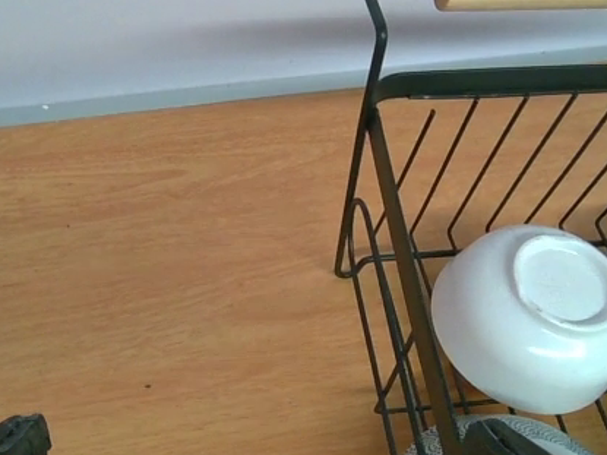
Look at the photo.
Is the surface at (18, 12) at less than 0.9 meters from the camera? True or false?
True.
The surface at (297, 217) — depth?
0.411 meters.
Is a white bowl visible? True or false?
True.
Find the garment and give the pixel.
Not visible.
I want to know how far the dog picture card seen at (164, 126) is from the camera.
Can't see any dog picture card.
